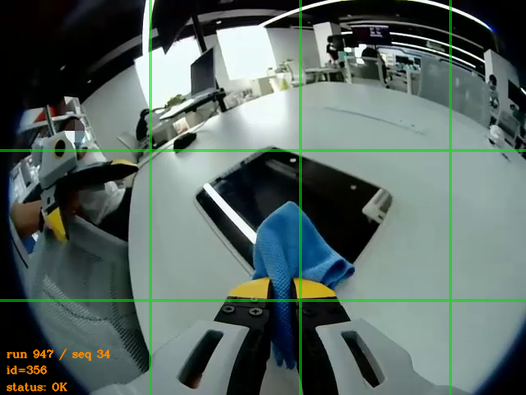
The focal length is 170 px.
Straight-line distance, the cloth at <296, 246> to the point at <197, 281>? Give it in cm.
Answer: 10.4
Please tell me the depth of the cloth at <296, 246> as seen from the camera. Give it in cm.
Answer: 12.5
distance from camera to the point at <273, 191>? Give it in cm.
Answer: 21.1
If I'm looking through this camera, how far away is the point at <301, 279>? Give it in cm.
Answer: 10.1
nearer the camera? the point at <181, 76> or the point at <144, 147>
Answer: point at <144, 147>
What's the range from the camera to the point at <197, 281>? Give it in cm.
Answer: 14.6
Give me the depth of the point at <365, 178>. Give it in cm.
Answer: 19.9
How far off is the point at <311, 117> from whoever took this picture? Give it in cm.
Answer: 39.5
